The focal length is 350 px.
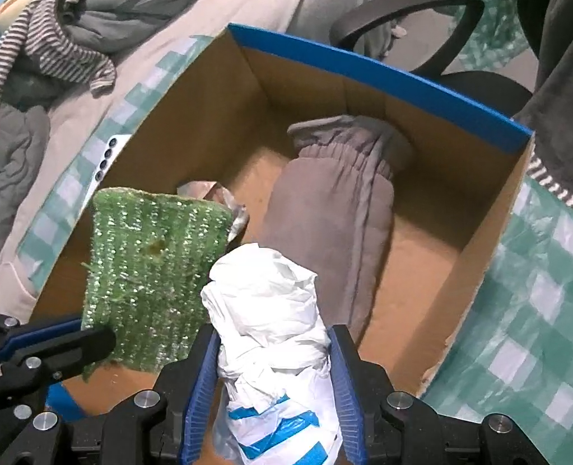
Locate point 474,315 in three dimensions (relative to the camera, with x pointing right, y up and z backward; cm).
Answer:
(14.2, -6.1, -22.7)

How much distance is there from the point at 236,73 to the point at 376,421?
26.9 cm

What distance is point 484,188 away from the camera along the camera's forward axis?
21.4 centimetres

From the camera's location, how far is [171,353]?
177 millimetres

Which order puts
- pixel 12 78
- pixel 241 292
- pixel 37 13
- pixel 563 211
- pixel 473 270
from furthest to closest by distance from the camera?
pixel 12 78, pixel 37 13, pixel 563 211, pixel 473 270, pixel 241 292

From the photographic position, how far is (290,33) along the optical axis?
2.625ft

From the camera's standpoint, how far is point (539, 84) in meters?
0.43

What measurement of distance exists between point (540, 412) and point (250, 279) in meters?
0.26

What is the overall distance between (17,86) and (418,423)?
1.19 m

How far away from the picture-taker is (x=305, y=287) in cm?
11.1

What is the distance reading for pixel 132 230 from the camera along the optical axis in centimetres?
16.2

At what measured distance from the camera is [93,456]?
5.9 centimetres

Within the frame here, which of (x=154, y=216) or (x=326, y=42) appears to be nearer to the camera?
(x=154, y=216)

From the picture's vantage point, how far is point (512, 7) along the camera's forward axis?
2.936 feet

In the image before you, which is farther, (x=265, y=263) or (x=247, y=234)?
(x=247, y=234)

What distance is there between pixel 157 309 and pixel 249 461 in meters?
0.10

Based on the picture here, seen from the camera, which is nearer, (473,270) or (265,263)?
(265,263)

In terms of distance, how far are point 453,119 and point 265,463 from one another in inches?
7.67

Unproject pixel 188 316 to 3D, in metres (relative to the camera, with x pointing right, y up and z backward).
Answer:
(-0.053, -0.046, -0.179)

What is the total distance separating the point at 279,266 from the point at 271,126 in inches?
9.28

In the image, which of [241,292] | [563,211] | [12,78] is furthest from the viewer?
[12,78]

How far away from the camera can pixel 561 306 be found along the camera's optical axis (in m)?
0.21

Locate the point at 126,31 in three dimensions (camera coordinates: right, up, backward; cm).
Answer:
(-44.4, 58.0, -78.7)
